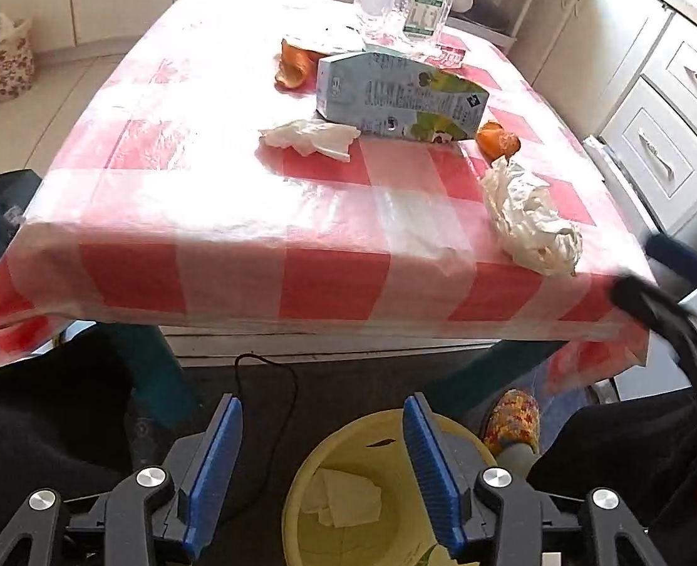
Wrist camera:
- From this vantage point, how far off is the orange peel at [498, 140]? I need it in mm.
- 288 mm
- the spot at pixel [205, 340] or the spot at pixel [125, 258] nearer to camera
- the spot at pixel [125, 258]
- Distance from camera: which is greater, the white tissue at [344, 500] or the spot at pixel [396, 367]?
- the spot at pixel [396, 367]
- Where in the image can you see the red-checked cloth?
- [228, 250]
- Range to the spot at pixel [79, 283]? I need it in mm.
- 177 mm
